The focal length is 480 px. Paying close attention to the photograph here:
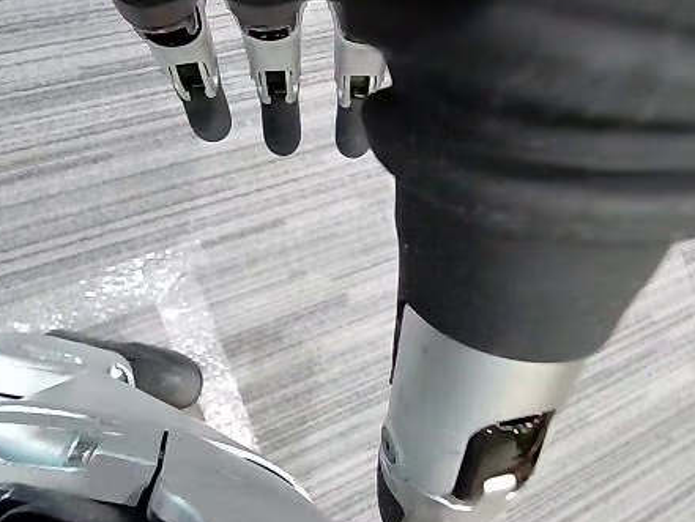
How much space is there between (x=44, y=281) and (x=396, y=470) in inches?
18.91

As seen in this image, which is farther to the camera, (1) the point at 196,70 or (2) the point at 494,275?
(1) the point at 196,70

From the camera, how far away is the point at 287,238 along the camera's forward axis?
1.751 feet

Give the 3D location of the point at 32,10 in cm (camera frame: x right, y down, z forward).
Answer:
(-31.1, -24.7, 46.2)

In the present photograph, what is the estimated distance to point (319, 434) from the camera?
54.5cm

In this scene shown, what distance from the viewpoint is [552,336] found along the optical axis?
69 mm

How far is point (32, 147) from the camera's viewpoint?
1.512ft

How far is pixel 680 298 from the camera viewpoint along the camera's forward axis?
0.715 metres

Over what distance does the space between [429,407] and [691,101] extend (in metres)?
0.056

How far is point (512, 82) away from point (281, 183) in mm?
494

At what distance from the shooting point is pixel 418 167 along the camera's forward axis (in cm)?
6.2

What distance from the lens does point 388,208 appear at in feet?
1.872

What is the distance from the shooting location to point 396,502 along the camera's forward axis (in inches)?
3.85

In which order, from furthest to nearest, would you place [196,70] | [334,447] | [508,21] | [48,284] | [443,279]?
[334,447] > [48,284] > [196,70] > [443,279] > [508,21]

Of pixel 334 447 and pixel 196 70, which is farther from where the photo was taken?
pixel 334 447

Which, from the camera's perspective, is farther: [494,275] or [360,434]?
[360,434]

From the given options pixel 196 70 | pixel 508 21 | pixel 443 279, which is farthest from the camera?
pixel 196 70

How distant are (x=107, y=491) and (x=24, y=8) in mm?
536

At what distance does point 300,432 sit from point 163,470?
45.8 centimetres

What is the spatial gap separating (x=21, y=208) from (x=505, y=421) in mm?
518

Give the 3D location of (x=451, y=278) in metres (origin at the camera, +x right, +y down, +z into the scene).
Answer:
(0.015, 0.003, 0.069)

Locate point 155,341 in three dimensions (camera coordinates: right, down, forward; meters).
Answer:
(-0.201, 0.084, 0.491)

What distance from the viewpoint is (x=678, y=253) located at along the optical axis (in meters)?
0.715
